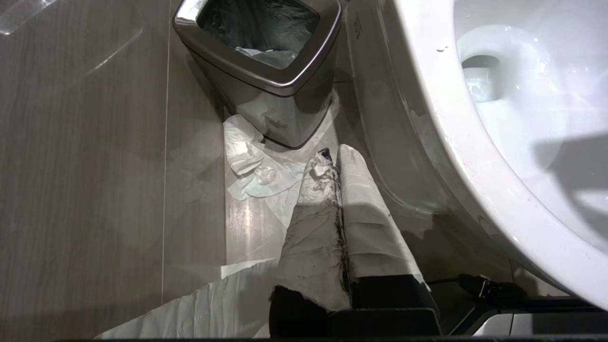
* **viewer distance to the spot at column 518, row 196:** 28 cm
* **camera-to-waste bin seen at column 265, row 71 distance:** 46 cm
* **the spot at column 46, row 251 range from camera:** 23 cm
* **distance camera to the spot at column 527, row 253:** 27 cm
* **the spot at column 509, row 323 distance from viewpoint:** 39 cm
* **depth of the spot at column 261, row 156:** 70 cm
